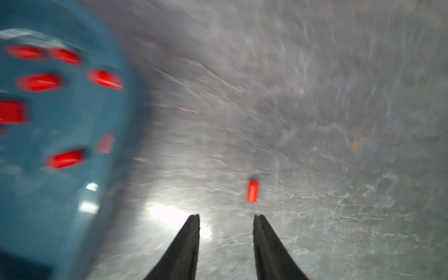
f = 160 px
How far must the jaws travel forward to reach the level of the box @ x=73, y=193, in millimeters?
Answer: Estimated 46 millimeters.
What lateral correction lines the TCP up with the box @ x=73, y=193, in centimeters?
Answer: 14.3 centimeters left.
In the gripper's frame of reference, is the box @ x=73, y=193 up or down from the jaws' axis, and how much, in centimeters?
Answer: Go 2.3 centimeters down.
